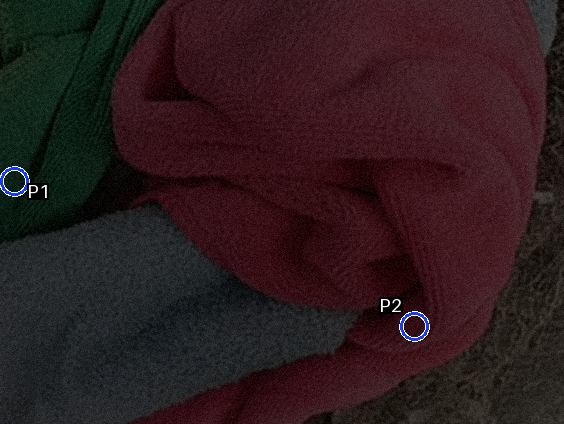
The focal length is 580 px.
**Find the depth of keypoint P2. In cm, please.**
Approx. 14.3 centimetres.

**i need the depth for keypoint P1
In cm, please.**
Approx. 18.3 centimetres.

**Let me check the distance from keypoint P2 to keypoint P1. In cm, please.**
Approx. 13.6 centimetres.

